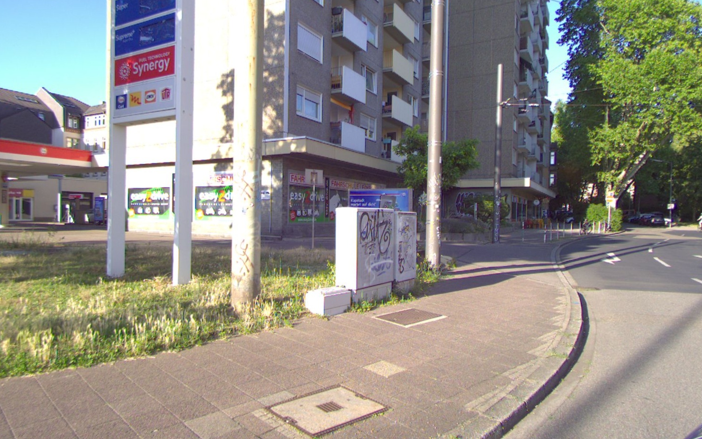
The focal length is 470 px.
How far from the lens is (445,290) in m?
8.35

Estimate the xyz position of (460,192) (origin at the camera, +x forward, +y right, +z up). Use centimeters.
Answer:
(4204, 943, 224)

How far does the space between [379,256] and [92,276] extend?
4.78m

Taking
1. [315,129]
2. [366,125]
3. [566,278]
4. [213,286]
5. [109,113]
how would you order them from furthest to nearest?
[366,125]
[315,129]
[566,278]
[109,113]
[213,286]

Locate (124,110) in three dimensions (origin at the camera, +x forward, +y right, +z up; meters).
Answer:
(7.72, -3.87, 1.79)

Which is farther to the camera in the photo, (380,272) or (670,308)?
(670,308)

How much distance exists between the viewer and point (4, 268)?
8.34 m

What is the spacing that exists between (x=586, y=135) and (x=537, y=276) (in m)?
45.7

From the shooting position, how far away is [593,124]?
55.7 m

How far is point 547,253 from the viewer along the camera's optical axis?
61.3ft

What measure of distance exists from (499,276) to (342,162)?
14146mm

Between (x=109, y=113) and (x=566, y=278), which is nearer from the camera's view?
(x=109, y=113)

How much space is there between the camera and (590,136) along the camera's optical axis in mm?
50824

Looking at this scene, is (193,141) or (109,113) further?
(109,113)

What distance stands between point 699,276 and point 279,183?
14376 millimetres

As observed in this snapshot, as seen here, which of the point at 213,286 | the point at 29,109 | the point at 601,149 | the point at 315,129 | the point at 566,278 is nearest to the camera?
the point at 213,286

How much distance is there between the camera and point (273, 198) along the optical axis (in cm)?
2040

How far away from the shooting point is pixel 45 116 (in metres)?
74.1

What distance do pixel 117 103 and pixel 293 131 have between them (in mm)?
13322

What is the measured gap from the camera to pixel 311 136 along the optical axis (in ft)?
64.0

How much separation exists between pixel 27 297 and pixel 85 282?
125cm

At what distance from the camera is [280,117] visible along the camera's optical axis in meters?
20.2

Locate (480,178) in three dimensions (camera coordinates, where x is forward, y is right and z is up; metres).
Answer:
(40.80, 10.79, 3.30)
